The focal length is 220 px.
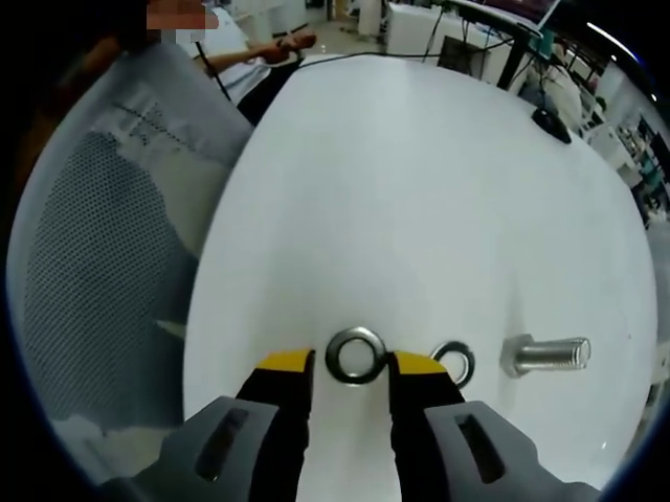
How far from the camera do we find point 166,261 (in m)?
0.134

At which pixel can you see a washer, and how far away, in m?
(355, 356), 0.122 m

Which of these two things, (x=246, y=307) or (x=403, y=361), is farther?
(x=246, y=307)

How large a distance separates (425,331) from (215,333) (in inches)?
5.47

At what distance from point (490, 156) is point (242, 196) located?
9.69 inches

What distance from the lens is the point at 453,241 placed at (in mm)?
147

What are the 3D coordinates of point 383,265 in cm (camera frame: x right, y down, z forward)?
(2.6, 0.6, 14.2)

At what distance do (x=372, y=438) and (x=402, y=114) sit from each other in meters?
0.288

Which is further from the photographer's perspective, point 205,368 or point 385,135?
point 385,135

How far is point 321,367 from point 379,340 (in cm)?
3.8

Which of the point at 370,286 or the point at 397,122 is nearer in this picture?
the point at 370,286

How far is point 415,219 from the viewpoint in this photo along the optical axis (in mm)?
153

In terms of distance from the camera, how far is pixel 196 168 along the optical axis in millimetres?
154

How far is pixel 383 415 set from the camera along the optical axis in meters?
0.108

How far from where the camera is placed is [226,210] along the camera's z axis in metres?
0.159

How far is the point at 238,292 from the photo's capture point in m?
0.137

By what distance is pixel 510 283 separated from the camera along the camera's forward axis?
13.4cm

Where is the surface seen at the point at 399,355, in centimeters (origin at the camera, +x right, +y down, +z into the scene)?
(2.8, 4.9, 10.0)
